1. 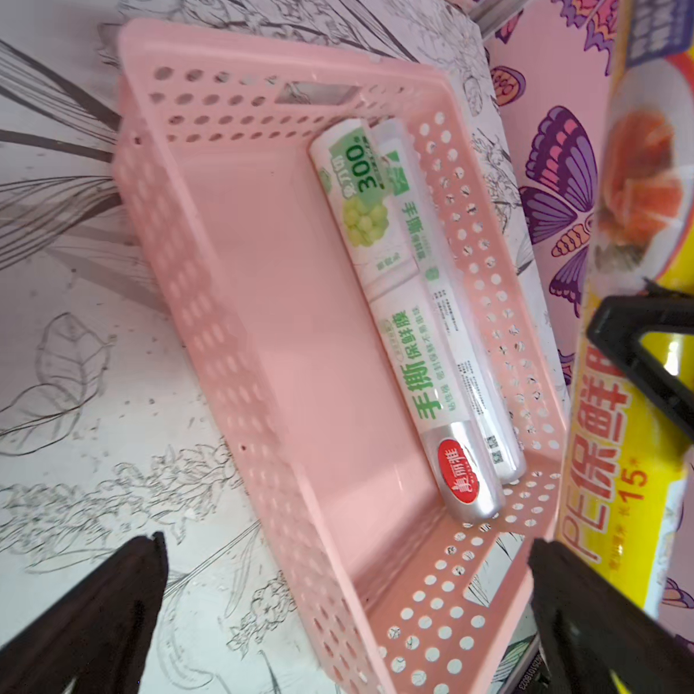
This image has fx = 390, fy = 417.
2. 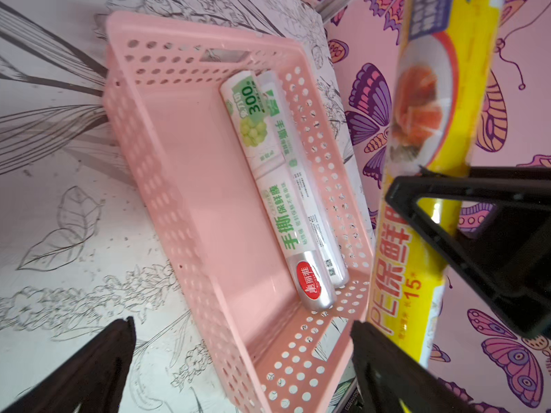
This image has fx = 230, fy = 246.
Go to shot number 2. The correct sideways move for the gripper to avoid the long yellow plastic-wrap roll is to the left.
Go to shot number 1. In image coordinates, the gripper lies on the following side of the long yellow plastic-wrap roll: left.
